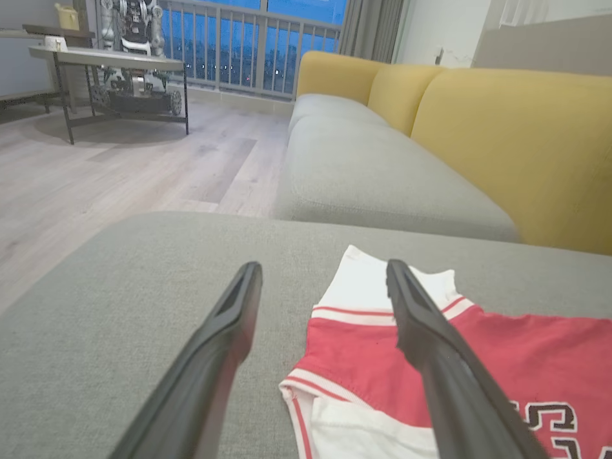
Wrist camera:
Input: Need the camera-distance difference: the surface at (487,18) minus the surface at (131,337).
Output: 125.9 cm
Input: Kindly provide the distance between the surface at (506,210) and the surface at (277,416).
Output: 82.2 cm
Input: Distance of the surface at (277,416) from the lens?
Output: 21.7 cm
Input: distance camera the surface at (561,111)
Output: 67.9 cm
Input: Estimate the camera's range to the surface at (506,210).
Output: 80.3 cm
Input: does the surface at (73,68) sit closer to the lens than the surface at (300,335) does
(yes/no)
Output: no
